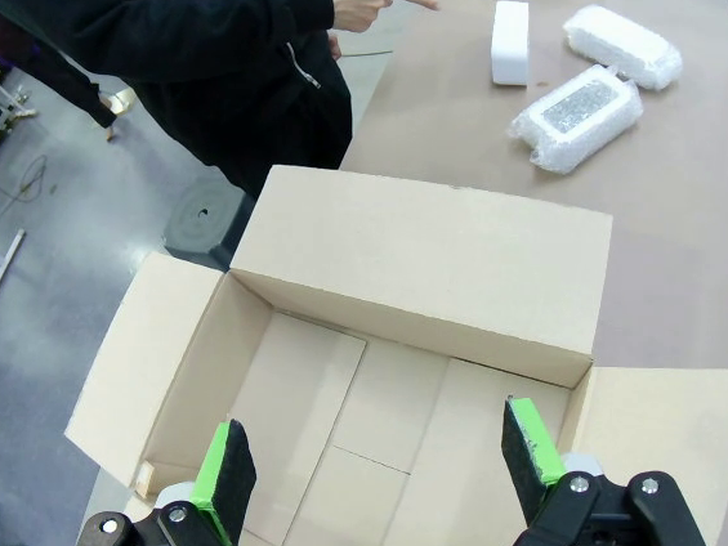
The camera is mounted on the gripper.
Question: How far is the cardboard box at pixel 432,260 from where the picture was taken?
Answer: 0.39m, roughly.

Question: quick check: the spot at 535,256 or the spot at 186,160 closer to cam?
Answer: The spot at 535,256 is closest.

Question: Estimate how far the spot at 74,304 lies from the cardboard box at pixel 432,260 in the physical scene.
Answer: Straight line: 2.19m.

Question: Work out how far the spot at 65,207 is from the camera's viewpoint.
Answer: Estimated at 2.37m.

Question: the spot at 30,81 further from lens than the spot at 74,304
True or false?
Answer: true

